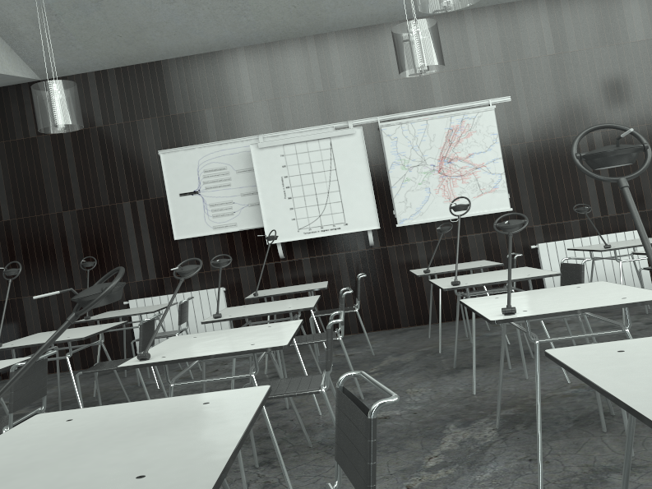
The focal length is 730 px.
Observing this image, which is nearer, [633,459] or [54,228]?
[633,459]

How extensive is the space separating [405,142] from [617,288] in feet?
15.0

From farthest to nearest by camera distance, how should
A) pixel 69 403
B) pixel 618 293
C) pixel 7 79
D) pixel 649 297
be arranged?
pixel 7 79 → pixel 69 403 → pixel 618 293 → pixel 649 297

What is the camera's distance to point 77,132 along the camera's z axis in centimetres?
793

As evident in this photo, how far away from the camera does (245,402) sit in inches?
74.7

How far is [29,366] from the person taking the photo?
4.77ft

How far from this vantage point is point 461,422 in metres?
3.88

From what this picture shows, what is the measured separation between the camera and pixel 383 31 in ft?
25.7

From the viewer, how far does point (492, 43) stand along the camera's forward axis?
25.5ft

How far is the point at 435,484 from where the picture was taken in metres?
3.02

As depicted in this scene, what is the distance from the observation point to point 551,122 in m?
7.74

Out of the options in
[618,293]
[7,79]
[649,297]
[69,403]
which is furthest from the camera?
[7,79]

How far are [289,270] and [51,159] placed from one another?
115 inches

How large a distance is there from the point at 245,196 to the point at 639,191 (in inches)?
161

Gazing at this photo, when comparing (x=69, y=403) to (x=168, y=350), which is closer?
(x=168, y=350)

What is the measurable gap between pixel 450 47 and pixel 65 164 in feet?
14.4

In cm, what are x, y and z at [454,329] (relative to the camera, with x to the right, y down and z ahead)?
(124, 83, 719)

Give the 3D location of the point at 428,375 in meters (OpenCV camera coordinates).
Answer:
(0.72, 0.92, 5.16)

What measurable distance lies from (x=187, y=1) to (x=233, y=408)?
5983 millimetres

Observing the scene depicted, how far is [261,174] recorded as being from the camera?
762 centimetres

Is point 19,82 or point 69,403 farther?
point 19,82

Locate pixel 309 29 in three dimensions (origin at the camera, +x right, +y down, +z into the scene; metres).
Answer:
(-0.18, -2.30, 7.77)

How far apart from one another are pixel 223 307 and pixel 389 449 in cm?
447
